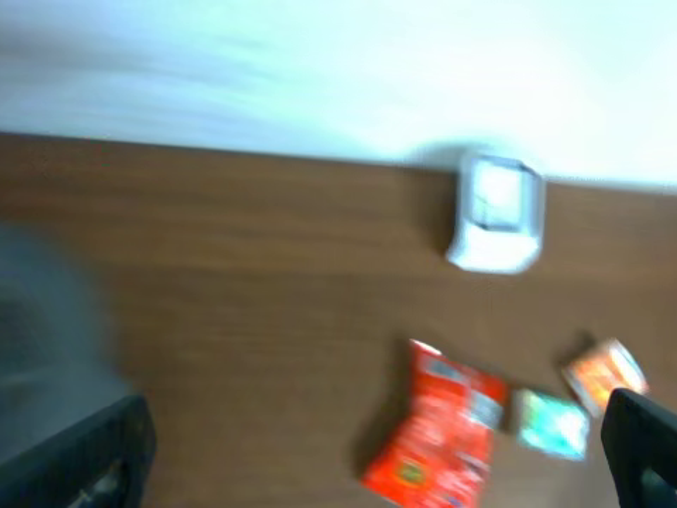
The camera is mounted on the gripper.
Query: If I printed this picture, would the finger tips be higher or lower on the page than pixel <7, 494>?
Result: higher
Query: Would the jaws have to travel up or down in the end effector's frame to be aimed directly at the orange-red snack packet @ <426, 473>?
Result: down
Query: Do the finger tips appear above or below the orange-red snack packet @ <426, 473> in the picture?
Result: above
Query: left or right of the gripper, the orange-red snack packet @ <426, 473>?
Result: right
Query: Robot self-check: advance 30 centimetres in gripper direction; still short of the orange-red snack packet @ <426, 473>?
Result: no
